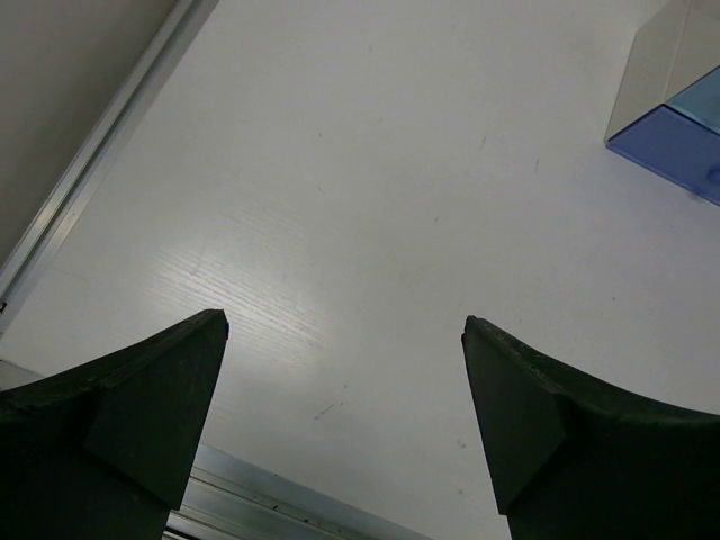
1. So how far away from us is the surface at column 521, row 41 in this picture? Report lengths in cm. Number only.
49.2
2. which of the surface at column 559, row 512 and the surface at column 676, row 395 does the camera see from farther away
surface at column 676, row 395
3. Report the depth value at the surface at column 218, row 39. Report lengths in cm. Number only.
42.7
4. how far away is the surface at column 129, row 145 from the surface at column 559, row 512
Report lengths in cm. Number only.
42.7
